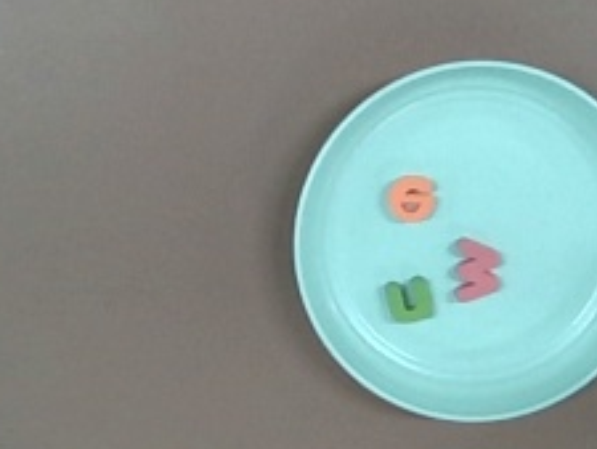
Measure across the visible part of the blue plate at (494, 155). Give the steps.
True size ≈ 19.9 cm
Opposite edges: (477, 62), (477, 421)
Size in pixels = 421 − 62 = 359 px
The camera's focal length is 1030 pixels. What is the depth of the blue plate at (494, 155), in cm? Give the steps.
Depth = focal length × true size / size in pixels = 1030 × 19.9 / 359 = 57.1 cm
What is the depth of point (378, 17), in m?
0.562
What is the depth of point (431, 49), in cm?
56.5
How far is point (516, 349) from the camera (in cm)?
58.5
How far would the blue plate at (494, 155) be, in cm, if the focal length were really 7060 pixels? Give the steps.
Depth = focal length × true size / size in pixels = 7060 × 19.9 / 359 = 391.3 cm
